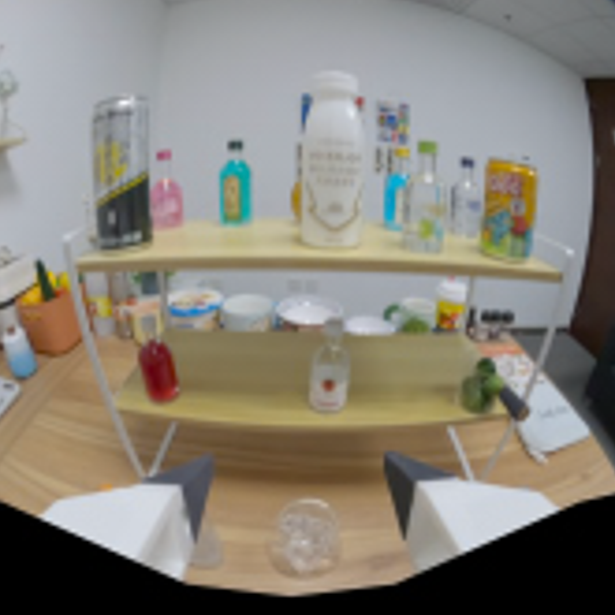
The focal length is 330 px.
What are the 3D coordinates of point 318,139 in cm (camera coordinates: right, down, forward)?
(1.0, -12.9, 22.8)

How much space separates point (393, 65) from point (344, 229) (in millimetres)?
2092

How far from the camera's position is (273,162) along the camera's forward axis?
1883mm

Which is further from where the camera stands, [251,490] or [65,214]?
[65,214]

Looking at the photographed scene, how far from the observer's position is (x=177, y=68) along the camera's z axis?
1.587m

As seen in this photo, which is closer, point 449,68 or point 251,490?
point 251,490

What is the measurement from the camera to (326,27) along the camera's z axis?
1502mm

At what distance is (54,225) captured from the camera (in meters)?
0.965

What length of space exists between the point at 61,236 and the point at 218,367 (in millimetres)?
1140

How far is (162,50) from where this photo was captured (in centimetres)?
150.8

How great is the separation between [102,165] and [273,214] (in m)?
1.860

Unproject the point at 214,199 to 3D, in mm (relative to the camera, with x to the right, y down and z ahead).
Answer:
(-597, -701, 1967)

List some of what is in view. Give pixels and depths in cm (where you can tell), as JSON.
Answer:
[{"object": "small red bottle", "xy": [158, 370], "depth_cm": 30.9}, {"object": "two-tier shelf", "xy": [322, 251], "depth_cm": 25.7}, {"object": "wooden table", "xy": [61, 434], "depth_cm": 42.5}, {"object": "dark can", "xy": [121, 169], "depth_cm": 22.3}, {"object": "small clear bottle", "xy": [326, 382]}, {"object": "clear glass", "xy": [303, 538]}]

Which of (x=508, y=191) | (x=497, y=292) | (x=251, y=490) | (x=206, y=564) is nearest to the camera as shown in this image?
(x=508, y=191)

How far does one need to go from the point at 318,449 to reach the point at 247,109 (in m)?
1.966

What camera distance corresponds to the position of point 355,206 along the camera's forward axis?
0.821 ft

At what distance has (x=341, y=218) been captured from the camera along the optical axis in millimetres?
250

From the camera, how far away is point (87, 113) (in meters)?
1.013
